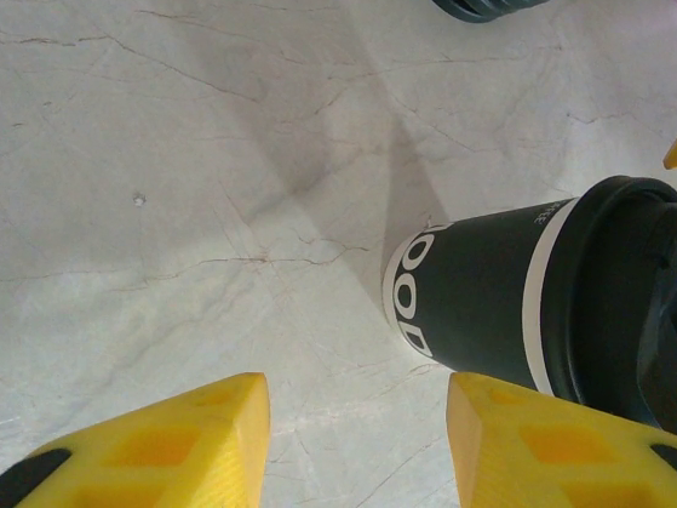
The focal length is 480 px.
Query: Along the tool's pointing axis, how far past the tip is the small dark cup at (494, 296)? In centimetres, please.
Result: 6.1
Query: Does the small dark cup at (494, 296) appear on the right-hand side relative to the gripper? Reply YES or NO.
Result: YES
